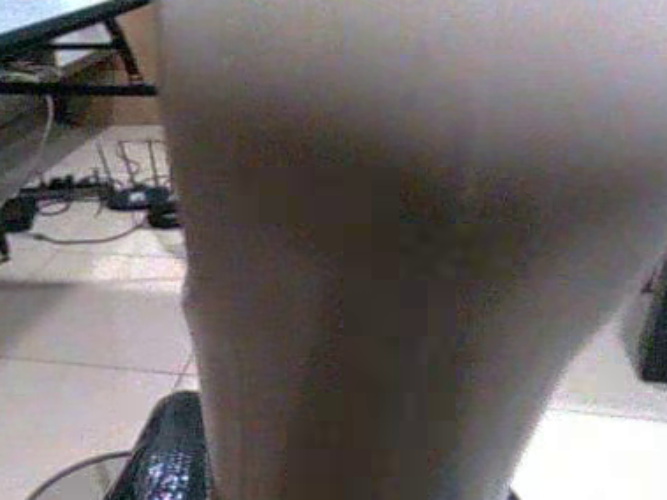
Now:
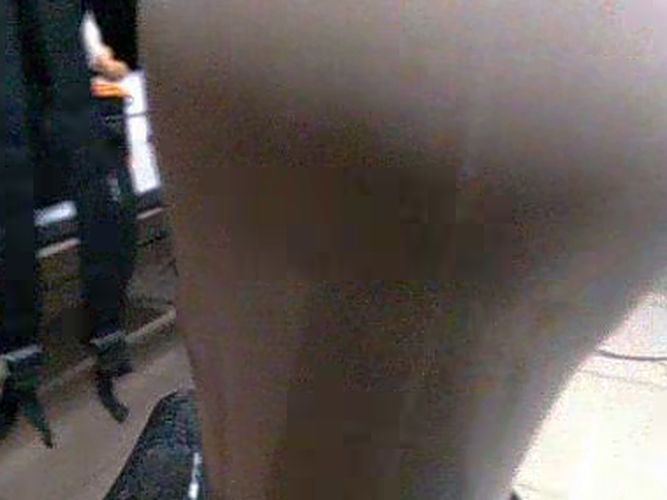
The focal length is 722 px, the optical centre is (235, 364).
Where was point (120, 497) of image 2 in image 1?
on the gripper
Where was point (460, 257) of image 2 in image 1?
on the gripper
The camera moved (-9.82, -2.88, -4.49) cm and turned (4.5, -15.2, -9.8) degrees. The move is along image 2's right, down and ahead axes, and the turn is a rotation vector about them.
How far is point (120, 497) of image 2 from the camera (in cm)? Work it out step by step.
Match in image 1: it moves with the camera, so can't triangulate
Estimated depth ≈ 7.7 cm
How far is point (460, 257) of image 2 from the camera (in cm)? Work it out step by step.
Match in image 1: it moves with the camera, so can't triangulate
Estimated depth ≈ 5.6 cm
